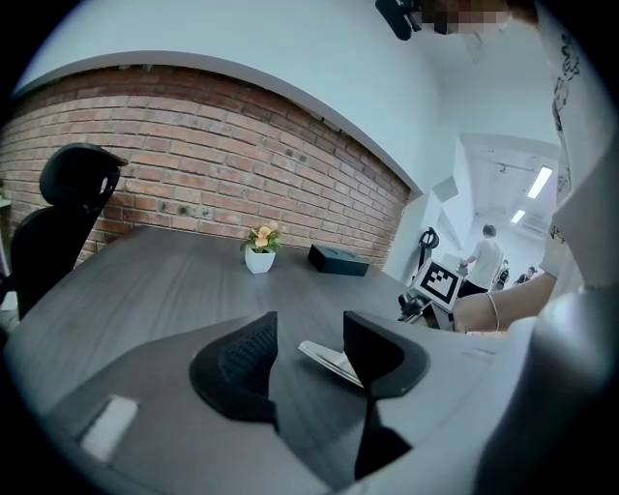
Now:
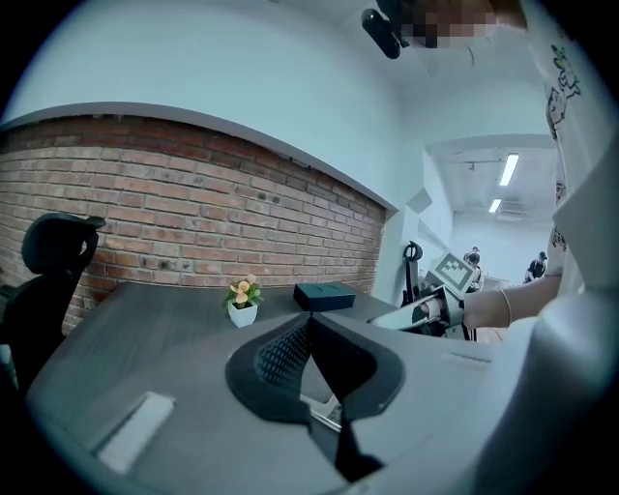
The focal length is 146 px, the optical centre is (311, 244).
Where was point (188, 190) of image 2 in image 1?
[215, 138]
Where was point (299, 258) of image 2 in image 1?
[318, 222]
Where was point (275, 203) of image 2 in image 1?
[301, 162]
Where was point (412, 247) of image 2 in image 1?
[430, 234]
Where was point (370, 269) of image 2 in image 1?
[384, 248]
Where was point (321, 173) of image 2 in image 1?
[352, 139]
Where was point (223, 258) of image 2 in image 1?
[244, 210]
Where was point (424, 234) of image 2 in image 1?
[442, 226]
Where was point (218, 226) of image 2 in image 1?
[242, 177]
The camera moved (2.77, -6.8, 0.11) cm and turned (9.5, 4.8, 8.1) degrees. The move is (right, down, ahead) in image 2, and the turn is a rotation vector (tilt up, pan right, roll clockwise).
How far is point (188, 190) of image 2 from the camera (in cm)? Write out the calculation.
In image 1: (215, 138)
Lens distortion: too large to triangulate
Estimated depth ≈ 46.3 cm
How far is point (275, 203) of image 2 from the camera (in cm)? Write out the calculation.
In image 1: (301, 162)
Lens distortion: too large to triangulate
Estimated depth ≈ 68.7 cm
